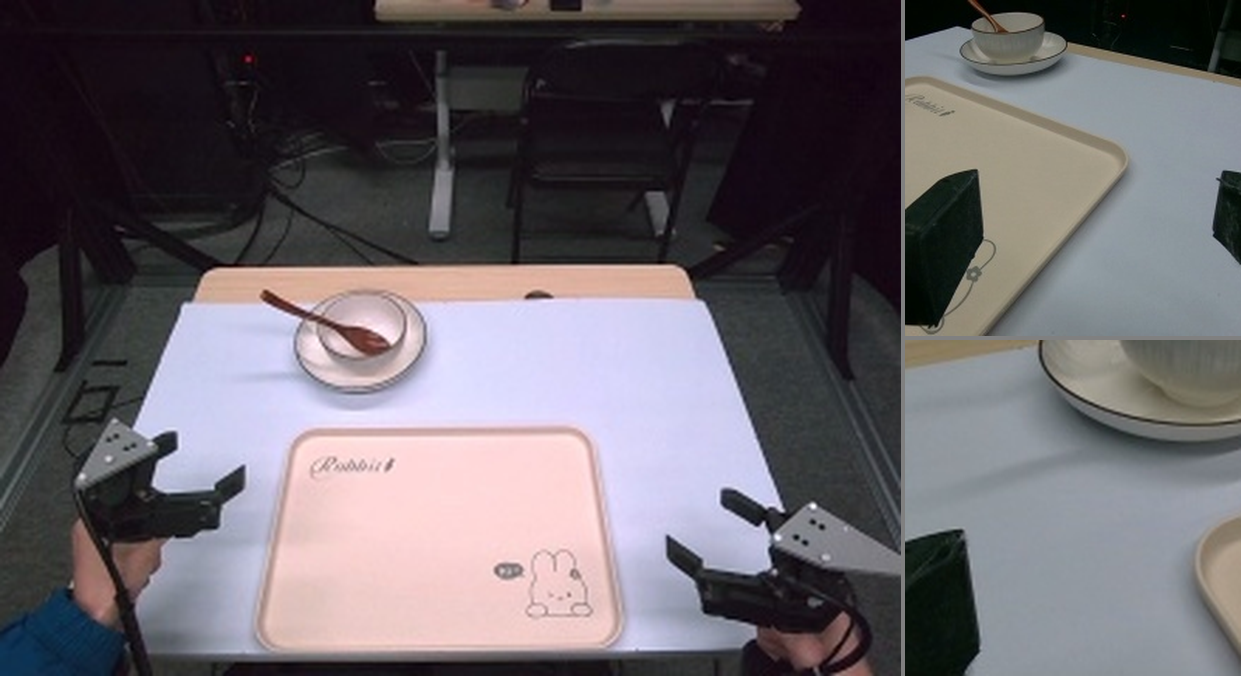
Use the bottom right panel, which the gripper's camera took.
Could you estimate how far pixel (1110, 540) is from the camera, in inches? 10.3
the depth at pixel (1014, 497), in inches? 11.5
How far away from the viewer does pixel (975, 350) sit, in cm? 46.1
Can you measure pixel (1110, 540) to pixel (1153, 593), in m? 0.039
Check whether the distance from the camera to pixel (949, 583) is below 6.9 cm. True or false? False
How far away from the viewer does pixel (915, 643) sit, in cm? 7.9
